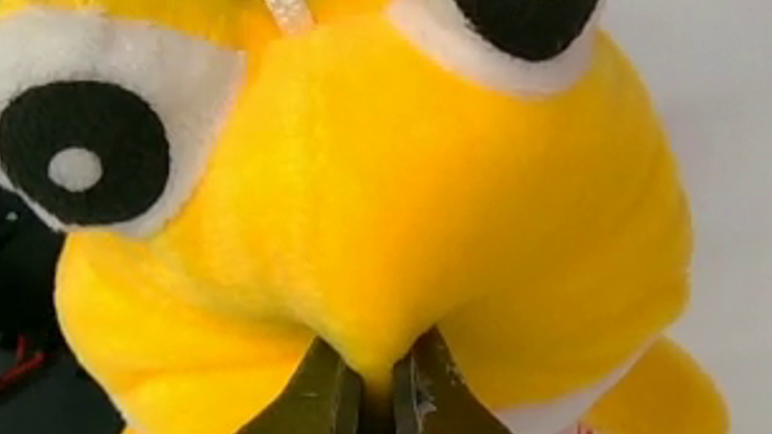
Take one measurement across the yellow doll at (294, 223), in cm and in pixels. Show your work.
True size ≈ 9.6 cm
Edge pixels: (59, 276), (665, 140)
Size in the image = √((665 − 59)² + (276 − 140)²) = 621 px
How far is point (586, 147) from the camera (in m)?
0.131
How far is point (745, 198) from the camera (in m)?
0.368
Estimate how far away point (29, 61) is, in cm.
11.9
